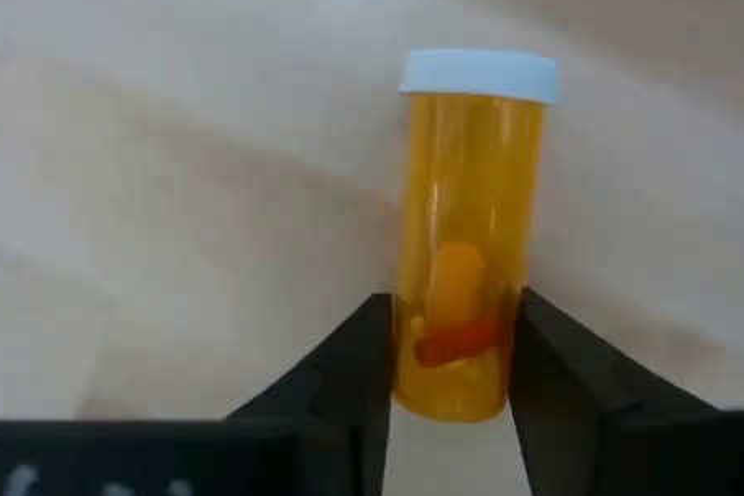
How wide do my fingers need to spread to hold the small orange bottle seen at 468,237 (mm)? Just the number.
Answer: 22
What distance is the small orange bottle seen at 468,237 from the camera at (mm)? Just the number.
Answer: 89
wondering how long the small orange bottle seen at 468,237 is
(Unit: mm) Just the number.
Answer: 63
